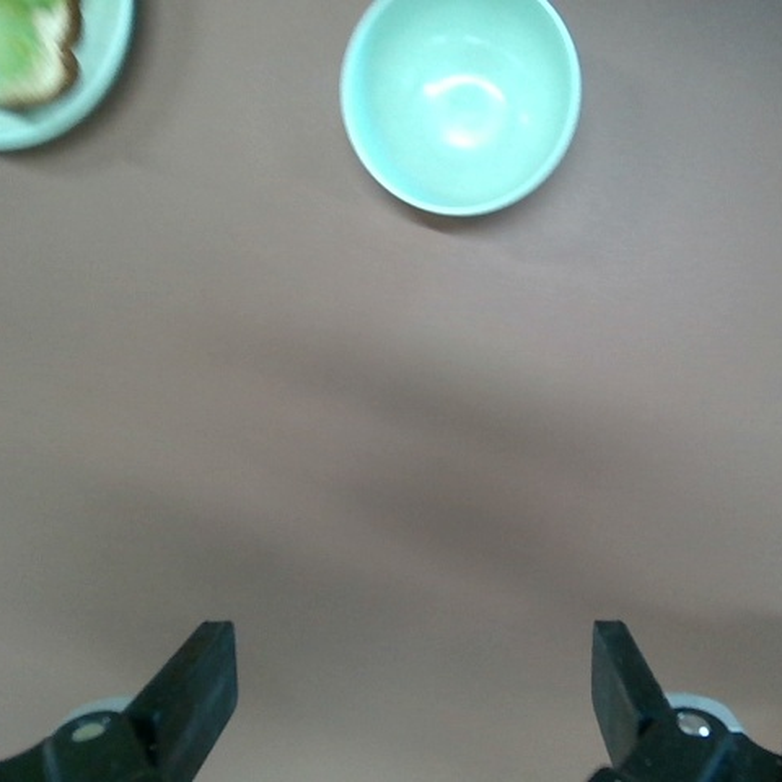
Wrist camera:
<question>Relative to my gripper, is the green bowl @ (458, 88) on the left or the right? Answer in a sentence.</question>
<answer>With the gripper as reference, the green bowl @ (458, 88) sits to the right.</answer>
<question>From the tips of the fingers, how far forward along the approach axis is the green bowl @ (458, 88)? Roughly is fine. Answer in a sentence.</question>
<answer>Measured along the approach axis, the fingertips are short of the green bowl @ (458, 88) by 25 centimetres.</answer>
